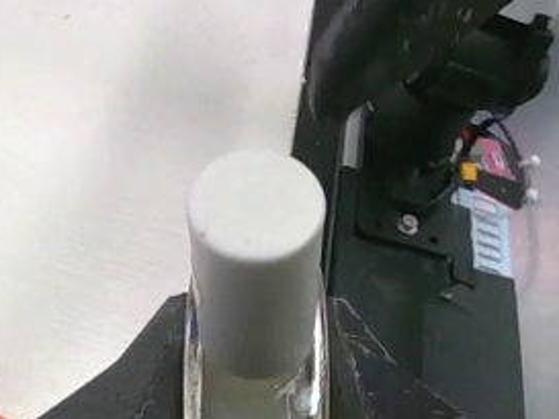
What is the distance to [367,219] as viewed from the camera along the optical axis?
540 millimetres

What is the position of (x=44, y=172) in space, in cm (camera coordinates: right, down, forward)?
(-14.7, -2.3, 50.0)

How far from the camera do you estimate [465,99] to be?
50.4 centimetres

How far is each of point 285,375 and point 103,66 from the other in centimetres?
49.2

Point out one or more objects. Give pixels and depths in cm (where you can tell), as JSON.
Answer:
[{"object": "white cap", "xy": [256, 256], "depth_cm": 8.5}, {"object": "small clear bottle", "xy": [256, 415]}]

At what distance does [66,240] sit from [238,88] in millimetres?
187

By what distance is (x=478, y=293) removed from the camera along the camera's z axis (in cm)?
53.3

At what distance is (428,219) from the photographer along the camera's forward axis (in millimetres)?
558

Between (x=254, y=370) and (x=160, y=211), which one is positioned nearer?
(x=254, y=370)

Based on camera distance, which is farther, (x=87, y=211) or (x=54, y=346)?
(x=87, y=211)

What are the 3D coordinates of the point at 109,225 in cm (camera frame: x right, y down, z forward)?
(-10.4, 1.0, 49.0)

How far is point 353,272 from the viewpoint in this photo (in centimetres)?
51.6

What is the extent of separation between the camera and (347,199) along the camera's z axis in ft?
1.802

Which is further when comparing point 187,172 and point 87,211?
point 187,172

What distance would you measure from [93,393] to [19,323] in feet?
1.181

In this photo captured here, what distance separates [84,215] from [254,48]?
213 millimetres

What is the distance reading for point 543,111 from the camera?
2.215 feet

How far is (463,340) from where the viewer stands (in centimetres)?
50.7
